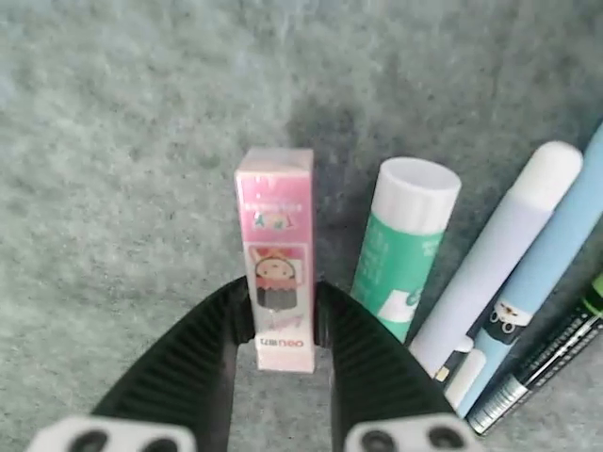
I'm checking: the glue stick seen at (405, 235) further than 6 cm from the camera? Yes.
